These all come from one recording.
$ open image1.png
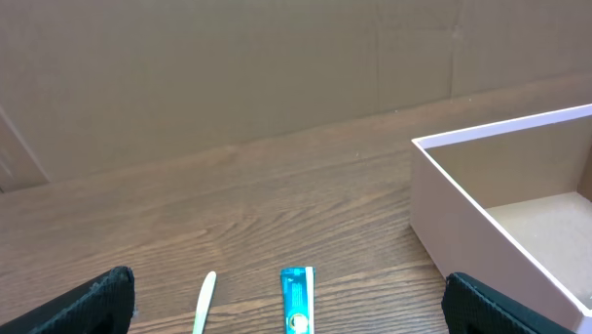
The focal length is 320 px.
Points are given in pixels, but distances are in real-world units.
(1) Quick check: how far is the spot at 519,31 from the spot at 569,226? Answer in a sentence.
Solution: The distance from the spot at 519,31 to the spot at 569,226 is 43.7 centimetres.
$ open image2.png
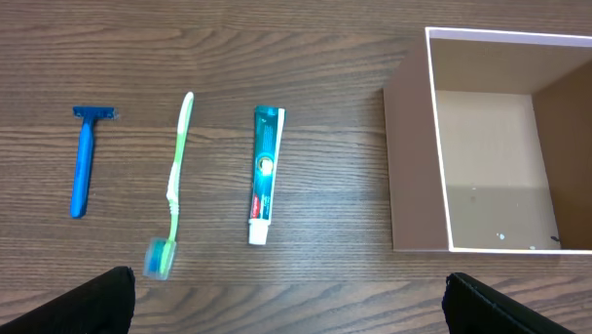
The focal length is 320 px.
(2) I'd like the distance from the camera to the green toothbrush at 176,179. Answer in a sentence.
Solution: From where the picture was taken, the green toothbrush at 176,179 is about 31.3 centimetres away.
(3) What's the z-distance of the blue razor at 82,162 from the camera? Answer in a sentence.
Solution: Seen from the camera, the blue razor at 82,162 lies at a depth of 30.3 centimetres.
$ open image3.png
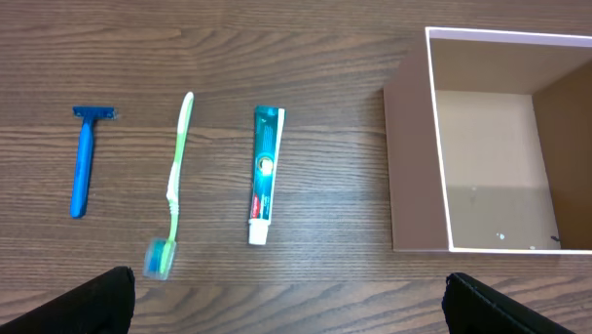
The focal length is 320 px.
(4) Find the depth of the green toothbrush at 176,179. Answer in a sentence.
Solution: In camera coordinates, the green toothbrush at 176,179 has a depth of 31.3 centimetres.
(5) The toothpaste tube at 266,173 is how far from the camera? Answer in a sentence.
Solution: The z-distance from the camera to the toothpaste tube at 266,173 is 31.1 centimetres.
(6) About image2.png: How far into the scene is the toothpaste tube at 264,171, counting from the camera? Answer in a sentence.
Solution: From the lens, the toothpaste tube at 264,171 is about 31.1 centimetres away.
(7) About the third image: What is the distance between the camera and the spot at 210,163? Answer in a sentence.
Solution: From where the picture was taken, the spot at 210,163 is about 32.6 centimetres away.
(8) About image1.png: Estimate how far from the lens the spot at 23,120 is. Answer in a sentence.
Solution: The spot at 23,120 lies at roughly 52.9 centimetres from the camera.
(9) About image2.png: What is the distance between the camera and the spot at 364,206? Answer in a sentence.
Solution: From the look of it, the spot at 364,206 is 33.0 centimetres from the camera.
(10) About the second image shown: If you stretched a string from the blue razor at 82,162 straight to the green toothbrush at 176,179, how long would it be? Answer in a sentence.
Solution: Taking depth into account, the blue razor at 82,162 and the green toothbrush at 176,179 are 9.2 centimetres apart.
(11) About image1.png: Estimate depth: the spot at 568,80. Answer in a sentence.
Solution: The spot at 568,80 lies at roughly 59.9 centimetres from the camera.
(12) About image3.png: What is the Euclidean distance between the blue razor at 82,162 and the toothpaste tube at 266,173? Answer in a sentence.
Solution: distance from the blue razor at 82,162 to the toothpaste tube at 266,173 is roughly 18.0 centimetres
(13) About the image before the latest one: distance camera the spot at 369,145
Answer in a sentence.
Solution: The depth at the spot at 369,145 is 34.8 centimetres.
